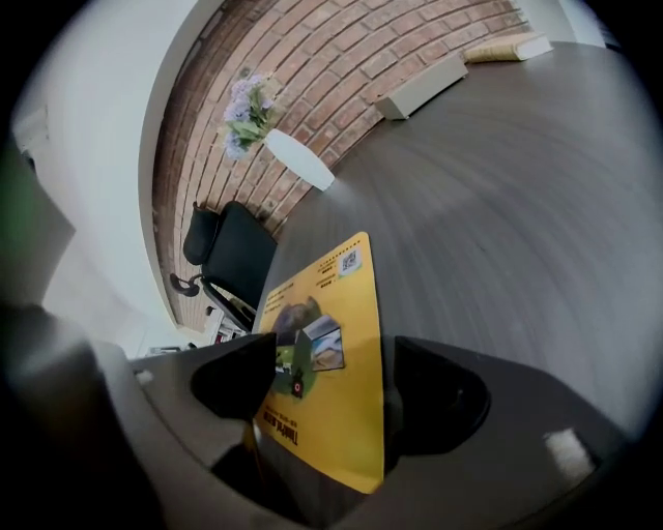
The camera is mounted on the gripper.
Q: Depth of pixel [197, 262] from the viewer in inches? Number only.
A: 26.3
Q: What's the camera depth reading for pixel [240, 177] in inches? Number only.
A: 20.6
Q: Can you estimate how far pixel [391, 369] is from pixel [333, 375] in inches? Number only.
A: 2.3
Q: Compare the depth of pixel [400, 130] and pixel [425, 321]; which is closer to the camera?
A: pixel [425, 321]
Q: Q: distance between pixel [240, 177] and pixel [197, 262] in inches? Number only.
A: 20.1
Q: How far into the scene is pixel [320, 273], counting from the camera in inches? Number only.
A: 8.6
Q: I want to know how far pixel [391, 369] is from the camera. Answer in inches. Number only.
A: 3.6
